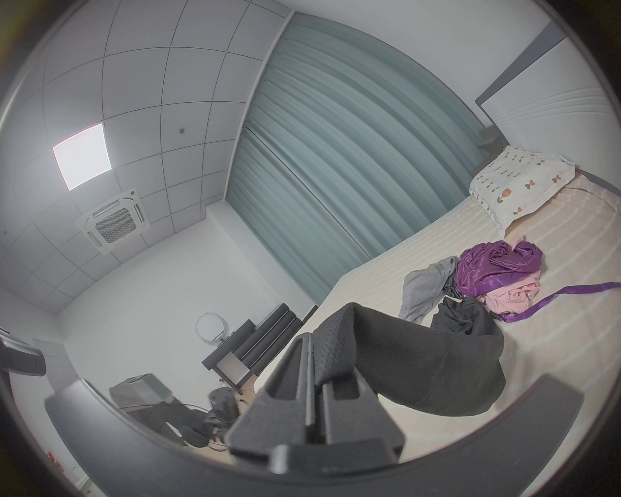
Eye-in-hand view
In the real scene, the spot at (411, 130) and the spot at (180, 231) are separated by 3.87 metres, point to point.
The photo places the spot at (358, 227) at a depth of 1.86 metres.
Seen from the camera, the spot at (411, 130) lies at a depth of 1.09 metres.
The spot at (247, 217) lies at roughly 3.07 metres from the camera.
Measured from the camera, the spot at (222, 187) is 2.88 metres away.
